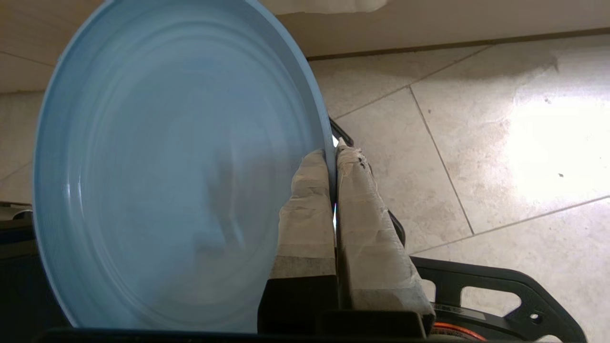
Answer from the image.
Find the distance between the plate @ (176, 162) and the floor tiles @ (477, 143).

22.9 inches

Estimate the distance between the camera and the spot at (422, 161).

25.1 inches

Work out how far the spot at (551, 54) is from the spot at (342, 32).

14.9 inches

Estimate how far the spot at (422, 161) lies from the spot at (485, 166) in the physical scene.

4.5 inches

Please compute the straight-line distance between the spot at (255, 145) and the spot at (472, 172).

22.0 inches

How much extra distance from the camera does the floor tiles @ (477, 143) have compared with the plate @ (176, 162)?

16.2 inches

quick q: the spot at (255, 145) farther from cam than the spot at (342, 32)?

no

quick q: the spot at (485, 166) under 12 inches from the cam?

no

